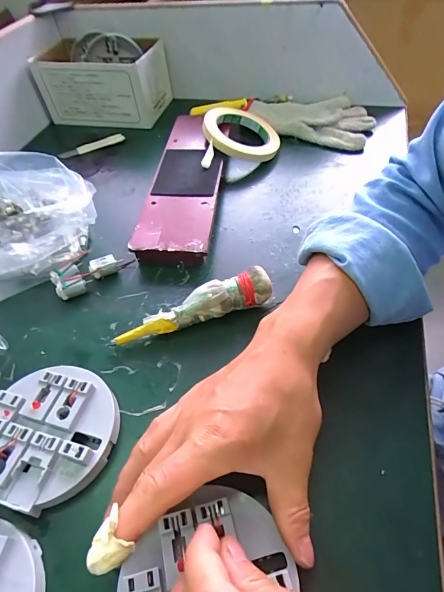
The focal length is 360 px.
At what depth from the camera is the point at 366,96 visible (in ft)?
3.248

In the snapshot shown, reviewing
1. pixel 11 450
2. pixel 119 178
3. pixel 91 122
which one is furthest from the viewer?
pixel 91 122

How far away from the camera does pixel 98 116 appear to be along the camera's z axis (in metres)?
0.589

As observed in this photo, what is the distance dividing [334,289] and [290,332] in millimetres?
50

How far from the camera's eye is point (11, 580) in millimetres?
217

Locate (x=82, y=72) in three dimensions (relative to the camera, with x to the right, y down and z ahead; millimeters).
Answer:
(-207, -331, 535)

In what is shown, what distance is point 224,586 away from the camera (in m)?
0.160

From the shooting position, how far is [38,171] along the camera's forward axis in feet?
1.355

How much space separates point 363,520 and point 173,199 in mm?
383

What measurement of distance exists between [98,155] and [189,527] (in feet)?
1.679

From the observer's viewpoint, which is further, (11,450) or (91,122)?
(91,122)

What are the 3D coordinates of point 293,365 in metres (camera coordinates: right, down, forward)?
(0.048, 0.047, 0.243)

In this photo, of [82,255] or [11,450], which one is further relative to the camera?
[82,255]

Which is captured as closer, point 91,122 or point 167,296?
point 167,296

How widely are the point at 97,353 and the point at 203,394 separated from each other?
0.129 m

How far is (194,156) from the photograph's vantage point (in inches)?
18.85

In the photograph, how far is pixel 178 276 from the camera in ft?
1.266

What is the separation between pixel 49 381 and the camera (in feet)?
0.955

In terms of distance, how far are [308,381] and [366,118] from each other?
18.25 inches

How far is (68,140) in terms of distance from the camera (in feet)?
2.130

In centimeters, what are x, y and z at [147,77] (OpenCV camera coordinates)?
(-11.5, -33.7, 55.7)

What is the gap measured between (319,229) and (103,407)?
0.770 ft

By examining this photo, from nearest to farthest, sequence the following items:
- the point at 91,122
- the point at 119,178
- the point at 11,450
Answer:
the point at 11,450 < the point at 119,178 < the point at 91,122
